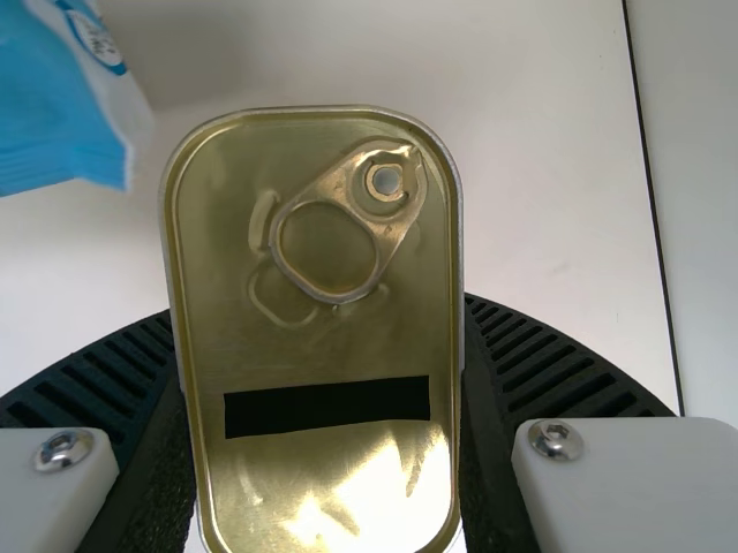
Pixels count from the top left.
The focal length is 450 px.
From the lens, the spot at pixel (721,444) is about 2.4 inches away.
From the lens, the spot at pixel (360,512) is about 3.5 inches away.
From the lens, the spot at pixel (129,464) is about 2.7 inches away.
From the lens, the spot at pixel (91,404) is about 3.0 inches away.
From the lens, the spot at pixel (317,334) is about 3.3 inches away.
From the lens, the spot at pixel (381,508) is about 3.5 inches away.
